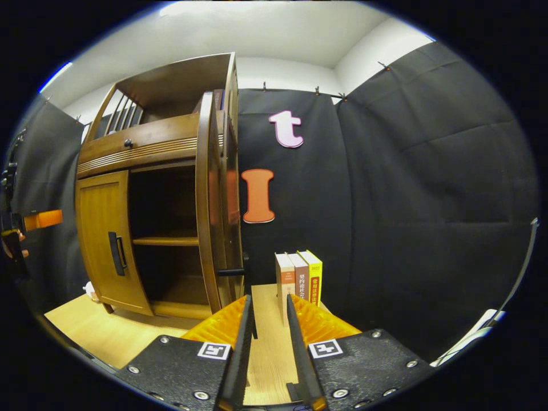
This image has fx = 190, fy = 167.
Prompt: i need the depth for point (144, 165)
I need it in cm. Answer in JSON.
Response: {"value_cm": 39.5}

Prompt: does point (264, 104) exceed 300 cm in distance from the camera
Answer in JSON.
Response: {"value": false}

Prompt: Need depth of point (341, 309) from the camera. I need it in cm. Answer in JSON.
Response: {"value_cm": 95.6}

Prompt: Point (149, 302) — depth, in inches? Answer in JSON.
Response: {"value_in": 15.5}

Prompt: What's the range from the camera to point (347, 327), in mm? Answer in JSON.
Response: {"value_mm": 78}

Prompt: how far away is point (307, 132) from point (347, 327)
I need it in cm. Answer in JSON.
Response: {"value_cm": 116.1}

